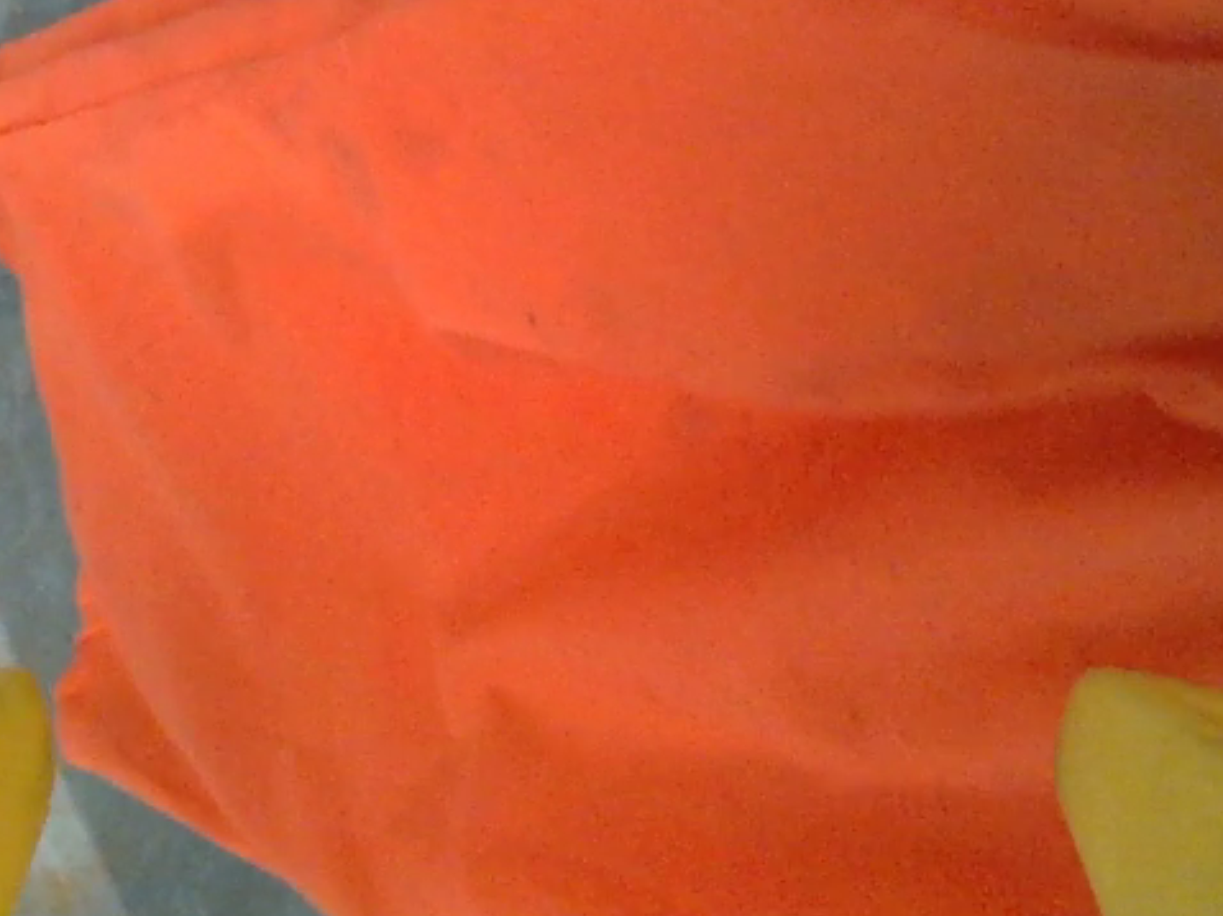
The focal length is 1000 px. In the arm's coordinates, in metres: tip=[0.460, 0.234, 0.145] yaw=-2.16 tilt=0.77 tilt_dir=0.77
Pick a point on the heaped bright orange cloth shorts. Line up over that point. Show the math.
Heaped bright orange cloth shorts: pixel (812, 172)
Where the gripper would land: (953, 441)
Gap right in the picture ≈ -0.018 m
Gap up in the picture ≈ 0.042 m
Picture right, in the arm's axes = (cos(yaw), sin(yaw)) = (cos(-2.16), sin(-2.16)) = (-0.556, -0.831)
Picture up, in the arm's axes = (-sin(yaw), cos(yaw)) = (0.831, -0.556)
Move = gap right × picture right + gap up × picture up = -0.018 × (-0.556, -0.831) + 0.042 × (0.831, -0.556) = (0.045, -0.008) m
Goal = tip + move = (0.460, 0.234) + (0.045, -0.008) = (0.505, 0.226) m
Length of the move = √(0.045² + (-0.008)²) = 0.046 m
Already lined up (within 0.02 m)? 0.046 ≥ 0.02, so no
